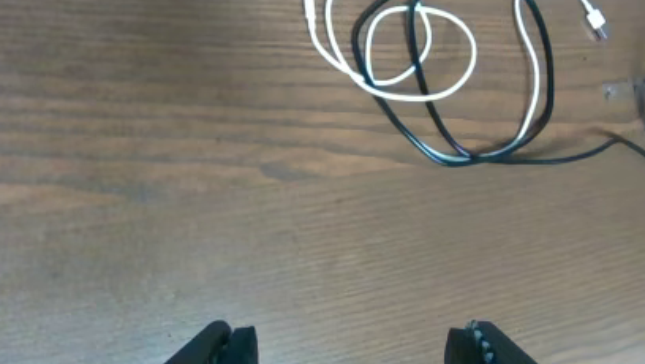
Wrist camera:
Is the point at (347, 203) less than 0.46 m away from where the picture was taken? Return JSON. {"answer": true}
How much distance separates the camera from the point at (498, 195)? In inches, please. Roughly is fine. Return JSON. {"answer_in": 15}
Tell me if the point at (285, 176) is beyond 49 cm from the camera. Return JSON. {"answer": false}
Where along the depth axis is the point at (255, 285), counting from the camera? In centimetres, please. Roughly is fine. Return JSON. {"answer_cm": 31}
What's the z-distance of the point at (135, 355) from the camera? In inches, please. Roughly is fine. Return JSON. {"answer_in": 11}
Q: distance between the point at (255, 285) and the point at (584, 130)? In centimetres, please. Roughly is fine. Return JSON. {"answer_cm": 30}
